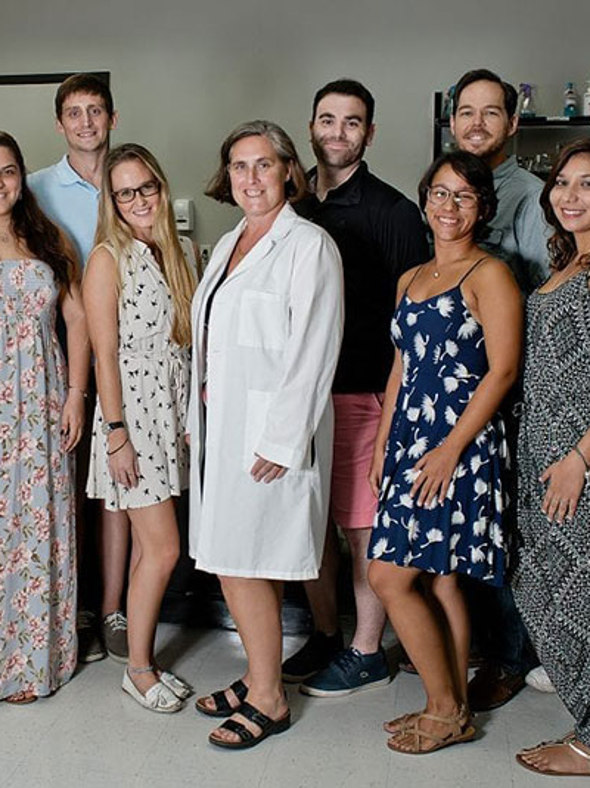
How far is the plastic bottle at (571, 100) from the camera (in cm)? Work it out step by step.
Edge pixels: (571, 82), (571, 118)
True size ≈ 20.8 cm
Apparent size = 118 - 82 = 36 px
Focal length ≈ 1080 px
Depth = focal length × true size / apparent size = 1080 × 20.8 / 36 = 624.0 cm
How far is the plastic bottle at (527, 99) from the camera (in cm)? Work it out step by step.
Edge pixels: (527, 82), (527, 116)
True size ≈ 20.0 cm
Apparent size = 116 - 82 = 34 px
Depth = focal length × true size / apparent size = 1080 × 20.0 / 34 = 635.3 cm
